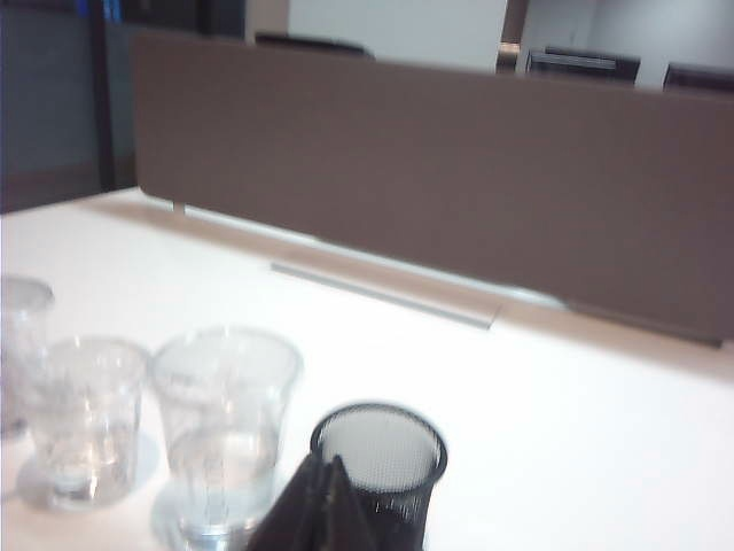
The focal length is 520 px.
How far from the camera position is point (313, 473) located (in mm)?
91

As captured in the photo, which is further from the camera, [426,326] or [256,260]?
[256,260]

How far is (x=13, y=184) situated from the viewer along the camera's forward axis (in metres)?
2.704

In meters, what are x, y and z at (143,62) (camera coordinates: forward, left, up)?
(0.977, 0.428, 0.394)

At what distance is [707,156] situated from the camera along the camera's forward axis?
2.253 ft

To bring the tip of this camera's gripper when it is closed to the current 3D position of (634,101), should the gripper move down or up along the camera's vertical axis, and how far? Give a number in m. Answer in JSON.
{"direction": "up", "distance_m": 0.266}

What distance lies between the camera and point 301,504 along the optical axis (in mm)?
83

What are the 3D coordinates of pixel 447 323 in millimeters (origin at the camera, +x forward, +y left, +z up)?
(744, -106, -70)

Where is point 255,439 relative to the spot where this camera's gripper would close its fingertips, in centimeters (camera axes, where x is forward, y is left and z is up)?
(22.0, 6.3, -6.2)

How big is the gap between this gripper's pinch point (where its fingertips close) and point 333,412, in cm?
28.7

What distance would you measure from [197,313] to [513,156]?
0.499m

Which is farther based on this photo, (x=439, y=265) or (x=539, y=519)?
(x=439, y=265)

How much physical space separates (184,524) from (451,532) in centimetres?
19.7

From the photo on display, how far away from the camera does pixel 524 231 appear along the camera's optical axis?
803 millimetres

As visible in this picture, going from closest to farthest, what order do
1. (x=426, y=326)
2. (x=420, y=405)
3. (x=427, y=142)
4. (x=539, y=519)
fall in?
(x=539, y=519)
(x=420, y=405)
(x=426, y=326)
(x=427, y=142)

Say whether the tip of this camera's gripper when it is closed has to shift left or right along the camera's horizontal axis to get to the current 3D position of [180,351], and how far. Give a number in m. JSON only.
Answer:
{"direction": "left", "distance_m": 0.116}

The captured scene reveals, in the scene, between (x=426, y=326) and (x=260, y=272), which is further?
(x=260, y=272)

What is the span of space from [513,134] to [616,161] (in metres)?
0.145

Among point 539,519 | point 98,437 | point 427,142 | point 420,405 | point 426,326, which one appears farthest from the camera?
point 427,142

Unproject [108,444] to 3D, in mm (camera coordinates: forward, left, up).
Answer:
(371, 187, -121)

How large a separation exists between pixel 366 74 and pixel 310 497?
80.5 cm

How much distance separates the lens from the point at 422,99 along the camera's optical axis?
0.793 m

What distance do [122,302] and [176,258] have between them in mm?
170

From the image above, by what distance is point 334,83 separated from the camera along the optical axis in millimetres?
837

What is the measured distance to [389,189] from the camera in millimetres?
865

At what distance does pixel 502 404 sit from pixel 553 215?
0.333 m

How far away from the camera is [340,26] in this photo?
232.8cm
